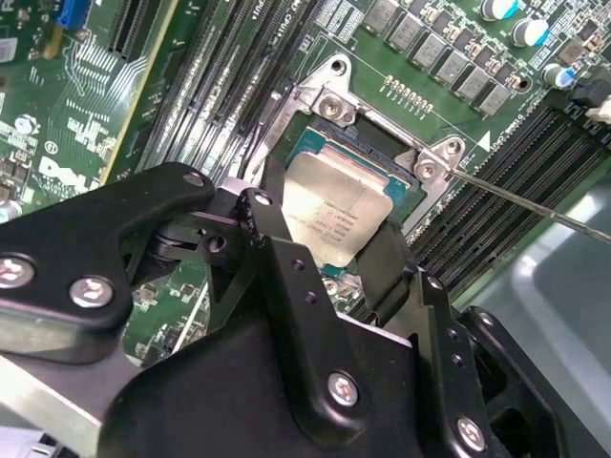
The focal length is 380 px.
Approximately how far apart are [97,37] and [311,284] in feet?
0.401

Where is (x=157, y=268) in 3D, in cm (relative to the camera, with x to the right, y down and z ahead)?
(-3.8, 1.1, 9.8)

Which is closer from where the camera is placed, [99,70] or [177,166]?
[177,166]

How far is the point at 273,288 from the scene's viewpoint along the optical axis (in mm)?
79

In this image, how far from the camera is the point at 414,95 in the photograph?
14.3 cm

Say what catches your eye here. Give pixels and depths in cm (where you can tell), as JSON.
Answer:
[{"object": "thin metal lever", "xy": [534, 206]}, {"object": "cpu", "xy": [334, 204], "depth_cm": 14.3}]

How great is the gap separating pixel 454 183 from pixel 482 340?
7.6 cm

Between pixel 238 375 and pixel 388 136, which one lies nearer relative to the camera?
pixel 238 375

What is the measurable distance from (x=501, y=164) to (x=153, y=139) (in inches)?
5.55

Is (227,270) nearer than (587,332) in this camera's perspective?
Yes

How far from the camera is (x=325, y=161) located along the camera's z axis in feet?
0.439

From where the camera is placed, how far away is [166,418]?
0.172ft

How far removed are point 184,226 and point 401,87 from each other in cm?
9.5

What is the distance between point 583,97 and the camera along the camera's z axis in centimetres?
12.5

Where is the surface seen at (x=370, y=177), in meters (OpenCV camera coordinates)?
(0.025, -0.018, 0.140)

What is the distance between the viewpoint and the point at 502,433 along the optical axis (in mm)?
92

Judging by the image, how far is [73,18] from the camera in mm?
124

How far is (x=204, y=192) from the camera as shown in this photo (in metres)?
0.103
